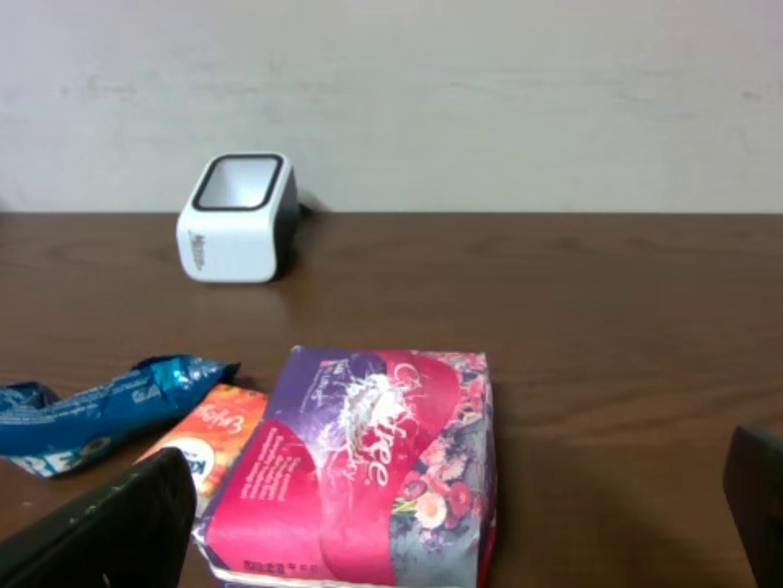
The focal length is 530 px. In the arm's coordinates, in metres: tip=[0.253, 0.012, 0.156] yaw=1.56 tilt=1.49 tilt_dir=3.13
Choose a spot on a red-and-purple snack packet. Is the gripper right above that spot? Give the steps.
Red-and-purple snack packet: at (354, 500)
Where the gripper would land: below the picture
Offset right in the picture ≈ -0.040 m
Offset up in the picture ≈ 0.084 m
Picture right, in the arm's axes = (cos(yaw), sin(yaw)) = (cos(1.56), sin(1.56)) = (0.011, 1.000)
Picture up, in the arm's axes = (-sin(yaw), cos(yaw)) = (-1.000, 0.011)
Move = offset right × picture right + offset up × picture up = -0.040 × (0.011, 1.000) + 0.084 × (-1.000, 0.011) = (-0.084, -0.039) m
New position = tip + move = (0.253, 0.012) + (-0.084, -0.039) = (0.169, -0.027) m
Distance to move = √((-0.084)² + (-0.039)²) = 0.093 m
Lined up (within 0.02 m)? 0.093 ≥ 0.02, so no
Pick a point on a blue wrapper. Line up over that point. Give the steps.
Blue wrapper: at (49, 433)
Where the gripper would land: below the picture
Offset right in the picture ≈ -0.209 m
Offset up in the picture ≈ 0.136 m
Picture right, in the arm's axes = (cos(yaw), sin(yaw)) = (cos(1.56), sin(1.56)) = (0.011, 1.000)
Picture up, in the arm's axes = (-sin(yaw), cos(yaw)) = (-1.000, 0.011)
Move = offset right × picture right + offset up × picture up = -0.209 × (0.011, 1.000) + 0.136 × (-1.000, 0.011) = (-0.138, -0.208) m
New position = tip + move = (0.253, 0.012) + (-0.138, -0.208) = (0.115, -0.196) m
Distance to move = √((-0.138)² + (-0.208)²) = 0.250 m
Lined up already (within 0.02 m)? 0.250 ≥ 0.02, so no
